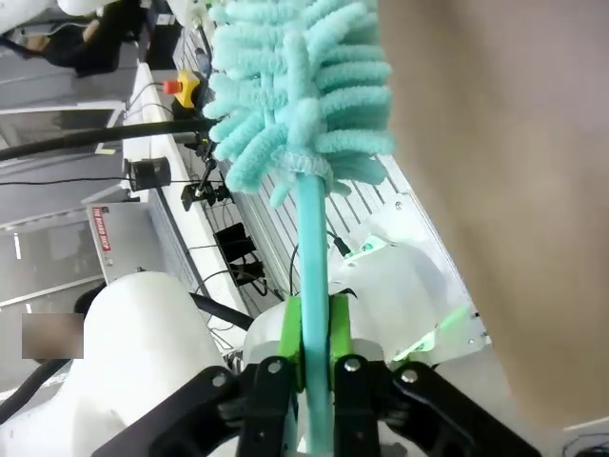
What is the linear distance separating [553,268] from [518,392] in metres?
0.120

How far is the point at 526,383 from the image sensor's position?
0.763ft

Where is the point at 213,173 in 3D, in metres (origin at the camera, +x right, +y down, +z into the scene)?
(-0.223, -0.151, 0.819)

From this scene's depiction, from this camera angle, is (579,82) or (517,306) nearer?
(579,82)

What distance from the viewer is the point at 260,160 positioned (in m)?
0.113

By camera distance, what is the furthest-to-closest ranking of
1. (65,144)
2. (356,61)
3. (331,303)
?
(65,144)
(331,303)
(356,61)

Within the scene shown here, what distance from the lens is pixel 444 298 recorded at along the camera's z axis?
0.425 meters

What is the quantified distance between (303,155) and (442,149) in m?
0.193

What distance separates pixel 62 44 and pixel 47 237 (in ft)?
5.715

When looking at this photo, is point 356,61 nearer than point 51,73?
Yes

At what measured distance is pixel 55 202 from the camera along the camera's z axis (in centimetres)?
269.7

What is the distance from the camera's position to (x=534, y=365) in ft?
0.742

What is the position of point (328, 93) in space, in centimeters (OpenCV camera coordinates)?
(0.8, -4.8, 11.0)

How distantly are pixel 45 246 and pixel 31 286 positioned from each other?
0.397 m

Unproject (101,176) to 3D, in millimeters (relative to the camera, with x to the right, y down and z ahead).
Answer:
(-2196, -633, 3244)

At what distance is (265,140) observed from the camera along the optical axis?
110 millimetres

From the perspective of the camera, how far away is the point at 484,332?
0.400 metres

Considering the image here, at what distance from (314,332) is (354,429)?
0.152ft

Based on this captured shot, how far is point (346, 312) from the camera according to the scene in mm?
129

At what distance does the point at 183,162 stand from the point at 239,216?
19.7cm

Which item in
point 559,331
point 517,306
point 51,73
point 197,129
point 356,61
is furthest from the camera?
point 51,73

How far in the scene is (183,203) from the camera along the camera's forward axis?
79.9 centimetres

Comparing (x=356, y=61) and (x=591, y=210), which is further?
(x=591, y=210)
